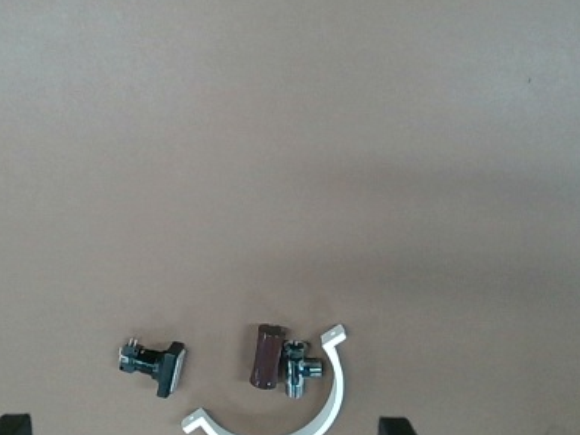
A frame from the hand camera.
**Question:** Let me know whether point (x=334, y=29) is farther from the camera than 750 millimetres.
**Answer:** no

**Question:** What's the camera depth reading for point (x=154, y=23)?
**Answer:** 543 millimetres

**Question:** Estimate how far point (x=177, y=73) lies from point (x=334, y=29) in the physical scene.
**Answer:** 154 millimetres

